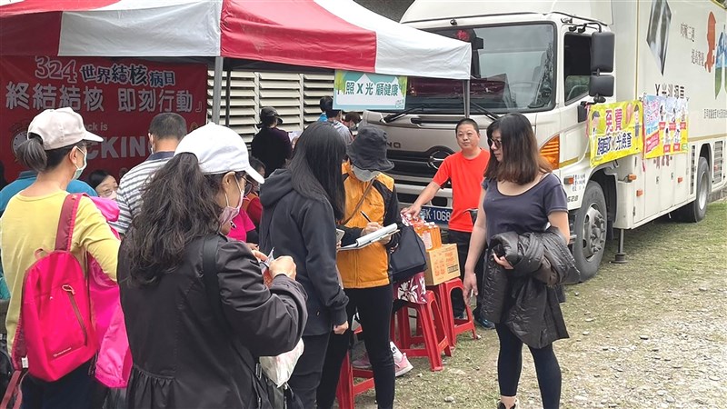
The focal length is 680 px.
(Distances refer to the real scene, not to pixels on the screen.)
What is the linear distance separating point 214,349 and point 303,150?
1257 mm

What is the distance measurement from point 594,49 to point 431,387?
3.27 meters

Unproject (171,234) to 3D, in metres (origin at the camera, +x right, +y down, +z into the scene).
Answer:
(-0.48, 0.08, 1.68)

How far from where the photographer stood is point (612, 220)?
23.6ft

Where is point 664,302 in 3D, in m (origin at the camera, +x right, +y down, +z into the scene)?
(2.67, 0.86, 5.99)

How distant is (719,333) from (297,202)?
3.98 metres

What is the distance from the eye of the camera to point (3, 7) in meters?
3.95

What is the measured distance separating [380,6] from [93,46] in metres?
8.10

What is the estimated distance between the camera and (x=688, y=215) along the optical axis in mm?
9852

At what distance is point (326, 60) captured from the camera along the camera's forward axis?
13.7ft

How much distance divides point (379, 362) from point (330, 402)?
0.31m

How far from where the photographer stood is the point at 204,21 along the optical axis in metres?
3.58

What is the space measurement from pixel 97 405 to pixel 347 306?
48.8 inches

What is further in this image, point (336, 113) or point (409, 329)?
point (336, 113)

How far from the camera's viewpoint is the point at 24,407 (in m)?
2.59

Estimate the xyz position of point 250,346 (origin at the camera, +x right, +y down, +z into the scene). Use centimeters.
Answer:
(-30, 37, 177)

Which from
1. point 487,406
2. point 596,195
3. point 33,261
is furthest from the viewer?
point 596,195

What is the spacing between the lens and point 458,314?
17.0 ft

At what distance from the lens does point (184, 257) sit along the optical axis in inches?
66.7

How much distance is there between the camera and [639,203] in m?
7.26

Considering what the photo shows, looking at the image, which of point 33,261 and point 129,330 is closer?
point 129,330

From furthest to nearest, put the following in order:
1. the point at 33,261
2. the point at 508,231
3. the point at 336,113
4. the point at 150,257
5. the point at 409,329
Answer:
1. the point at 336,113
2. the point at 409,329
3. the point at 508,231
4. the point at 33,261
5. the point at 150,257

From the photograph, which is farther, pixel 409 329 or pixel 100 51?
pixel 409 329
